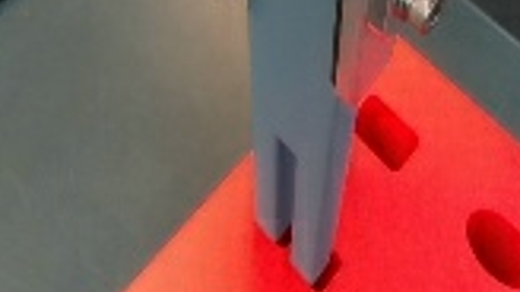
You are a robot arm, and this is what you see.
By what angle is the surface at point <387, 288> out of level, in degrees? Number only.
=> 0
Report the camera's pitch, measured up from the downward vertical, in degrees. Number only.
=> 30
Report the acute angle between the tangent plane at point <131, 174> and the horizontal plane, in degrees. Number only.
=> 0
